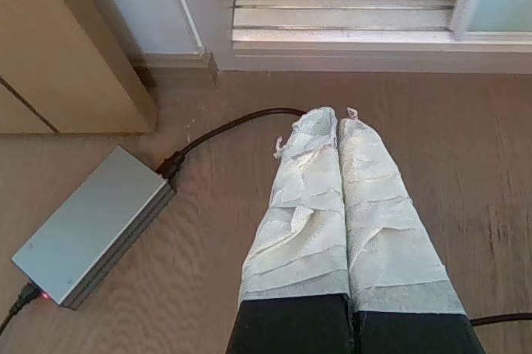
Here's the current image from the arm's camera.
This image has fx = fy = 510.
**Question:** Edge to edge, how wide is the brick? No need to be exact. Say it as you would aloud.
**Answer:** eleven centimetres

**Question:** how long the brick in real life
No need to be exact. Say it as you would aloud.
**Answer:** twenty-one centimetres

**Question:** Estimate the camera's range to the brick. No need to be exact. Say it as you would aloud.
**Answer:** seventy centimetres

